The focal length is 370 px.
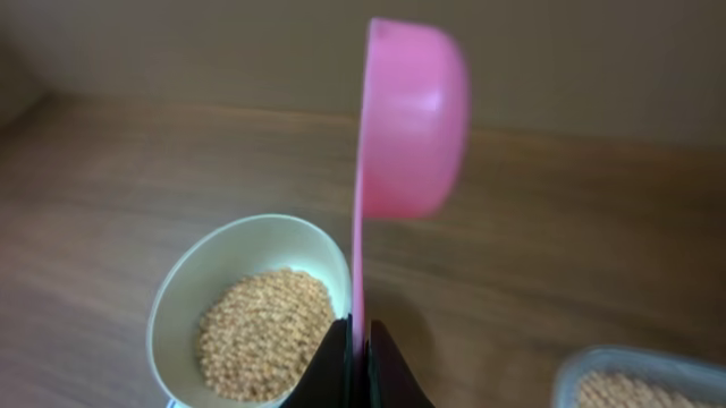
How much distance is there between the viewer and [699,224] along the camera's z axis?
0.37 metres

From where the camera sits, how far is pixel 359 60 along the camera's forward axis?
19.28 inches

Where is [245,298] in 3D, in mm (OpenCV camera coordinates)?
(-107, 89, 345)

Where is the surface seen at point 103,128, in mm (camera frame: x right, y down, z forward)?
(-481, -141, 686)

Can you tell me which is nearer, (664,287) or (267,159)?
(664,287)

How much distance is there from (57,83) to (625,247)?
3.424ft

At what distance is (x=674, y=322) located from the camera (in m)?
0.32

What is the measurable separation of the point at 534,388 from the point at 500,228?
16.3 centimetres

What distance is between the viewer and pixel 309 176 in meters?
0.51

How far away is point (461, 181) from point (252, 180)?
0.946 ft

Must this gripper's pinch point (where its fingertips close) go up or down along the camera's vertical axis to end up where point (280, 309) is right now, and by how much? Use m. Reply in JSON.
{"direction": "down", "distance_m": 0.062}

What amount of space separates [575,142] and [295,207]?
36.8 centimetres

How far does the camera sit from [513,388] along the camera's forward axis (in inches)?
12.37

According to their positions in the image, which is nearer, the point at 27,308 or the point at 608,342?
the point at 608,342

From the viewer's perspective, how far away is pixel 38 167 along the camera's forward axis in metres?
0.65

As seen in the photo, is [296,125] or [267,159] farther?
[296,125]

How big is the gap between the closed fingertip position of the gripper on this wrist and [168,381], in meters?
0.25

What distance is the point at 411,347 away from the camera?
1.148ft

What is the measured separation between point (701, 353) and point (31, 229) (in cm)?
82.5

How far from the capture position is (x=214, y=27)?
0.52m

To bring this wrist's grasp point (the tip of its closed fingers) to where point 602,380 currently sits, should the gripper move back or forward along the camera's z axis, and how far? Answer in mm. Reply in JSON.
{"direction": "forward", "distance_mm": 173}

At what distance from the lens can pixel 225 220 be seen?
0.49 m

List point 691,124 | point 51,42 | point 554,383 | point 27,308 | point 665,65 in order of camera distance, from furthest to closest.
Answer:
point 51,42, point 27,308, point 691,124, point 665,65, point 554,383

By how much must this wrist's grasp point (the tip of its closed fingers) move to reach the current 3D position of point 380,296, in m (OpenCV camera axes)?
(0.022, 0.063, 0.291)

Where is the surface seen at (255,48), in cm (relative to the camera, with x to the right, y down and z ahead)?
(-15.0, -22.5, 52.9)

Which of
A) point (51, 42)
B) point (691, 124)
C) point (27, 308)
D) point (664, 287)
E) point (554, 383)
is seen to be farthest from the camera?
point (51, 42)

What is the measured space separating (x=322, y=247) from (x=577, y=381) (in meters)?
0.21
